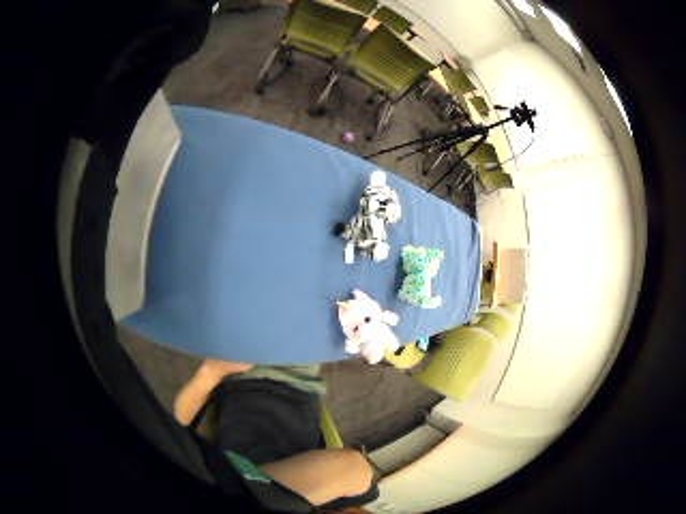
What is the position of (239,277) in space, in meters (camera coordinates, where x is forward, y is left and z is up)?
(0.220, 0.170, -0.047)

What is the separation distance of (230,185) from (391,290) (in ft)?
1.299

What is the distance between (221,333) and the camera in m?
0.195

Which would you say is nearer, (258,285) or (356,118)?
(258,285)

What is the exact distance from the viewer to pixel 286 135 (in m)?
0.267

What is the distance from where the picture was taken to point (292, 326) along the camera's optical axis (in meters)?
0.258

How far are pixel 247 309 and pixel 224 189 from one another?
198mm

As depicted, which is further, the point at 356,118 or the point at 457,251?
the point at 356,118

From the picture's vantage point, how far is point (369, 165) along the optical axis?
358mm

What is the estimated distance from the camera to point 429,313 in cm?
45.8

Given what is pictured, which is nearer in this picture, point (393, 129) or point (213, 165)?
point (213, 165)

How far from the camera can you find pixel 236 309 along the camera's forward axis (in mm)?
213

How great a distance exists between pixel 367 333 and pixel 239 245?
10.09 inches

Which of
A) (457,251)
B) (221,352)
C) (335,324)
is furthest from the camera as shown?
(457,251)

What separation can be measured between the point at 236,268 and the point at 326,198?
20.4 cm

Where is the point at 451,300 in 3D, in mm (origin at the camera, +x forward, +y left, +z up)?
(523, -385, -201)

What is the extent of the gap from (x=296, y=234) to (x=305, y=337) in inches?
7.46

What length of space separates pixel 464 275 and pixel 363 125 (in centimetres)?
154.3

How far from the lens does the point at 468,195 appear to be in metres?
2.360

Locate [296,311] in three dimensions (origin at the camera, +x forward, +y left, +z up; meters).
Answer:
(0.265, 0.090, -0.113)

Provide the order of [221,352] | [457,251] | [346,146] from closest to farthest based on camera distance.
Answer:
1. [221,352]
2. [457,251]
3. [346,146]

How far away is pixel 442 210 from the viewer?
0.500m

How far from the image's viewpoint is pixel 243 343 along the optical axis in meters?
0.212
